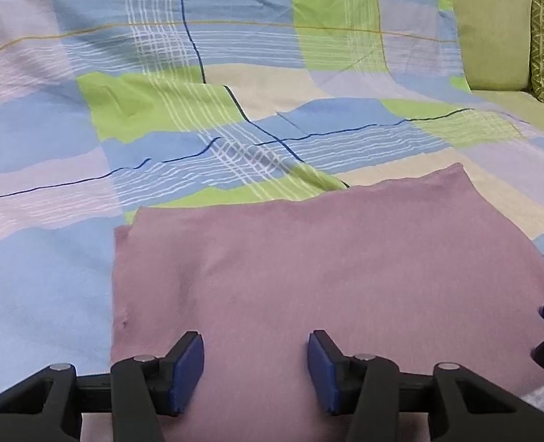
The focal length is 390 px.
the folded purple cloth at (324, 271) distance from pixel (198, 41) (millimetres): 386
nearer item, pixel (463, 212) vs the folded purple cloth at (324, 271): folded purple cloth at (324, 271)
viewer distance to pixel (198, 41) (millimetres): 455
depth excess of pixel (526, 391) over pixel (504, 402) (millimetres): 63
